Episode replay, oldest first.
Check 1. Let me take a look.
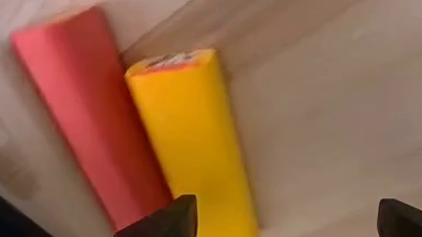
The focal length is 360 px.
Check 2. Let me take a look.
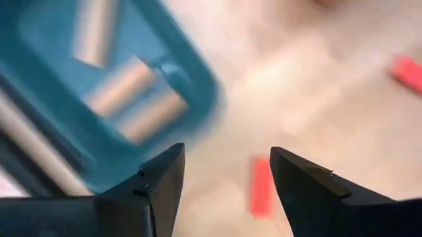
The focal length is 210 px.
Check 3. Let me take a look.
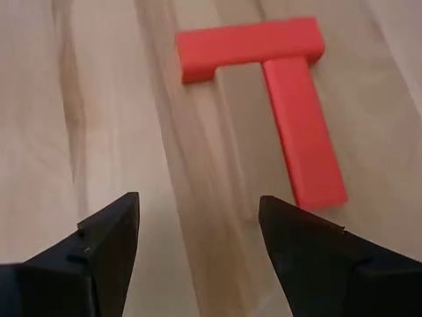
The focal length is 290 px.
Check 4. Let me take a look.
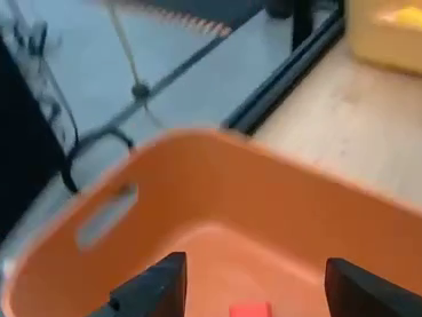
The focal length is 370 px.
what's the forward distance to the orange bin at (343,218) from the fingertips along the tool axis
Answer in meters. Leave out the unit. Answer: 0.095
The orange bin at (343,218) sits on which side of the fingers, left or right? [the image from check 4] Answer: right
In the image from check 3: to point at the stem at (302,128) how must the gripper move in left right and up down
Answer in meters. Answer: right 0.051 / up 0.023
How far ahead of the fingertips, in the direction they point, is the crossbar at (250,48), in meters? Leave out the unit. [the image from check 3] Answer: 0.064
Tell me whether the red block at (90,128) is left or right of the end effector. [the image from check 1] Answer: left
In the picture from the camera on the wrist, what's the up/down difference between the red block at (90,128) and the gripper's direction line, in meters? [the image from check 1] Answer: up 0.028
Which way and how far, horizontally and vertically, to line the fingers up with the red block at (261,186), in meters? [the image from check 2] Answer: right 0.055 / down 0.124
